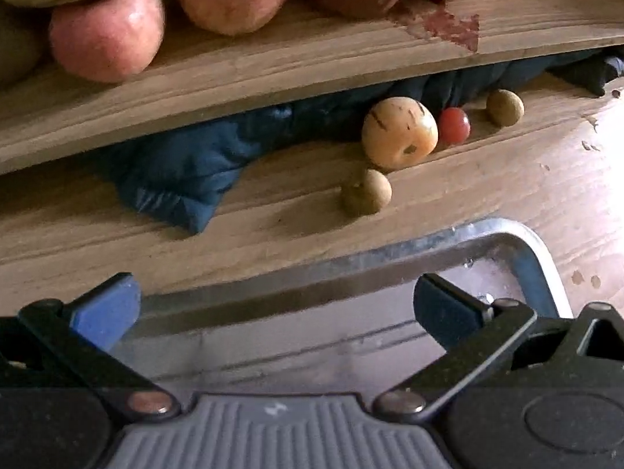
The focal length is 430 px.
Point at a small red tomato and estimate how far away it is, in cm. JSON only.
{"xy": [454, 126], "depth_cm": 27.5}
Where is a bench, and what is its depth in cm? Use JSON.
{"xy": [563, 177], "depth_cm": 27.2}
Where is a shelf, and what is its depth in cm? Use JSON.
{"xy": [331, 61], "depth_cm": 23.6}
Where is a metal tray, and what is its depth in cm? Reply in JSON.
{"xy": [528, 258], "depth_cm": 23.2}
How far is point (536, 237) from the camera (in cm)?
23.5
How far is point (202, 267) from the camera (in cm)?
24.4
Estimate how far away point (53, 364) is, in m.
0.067
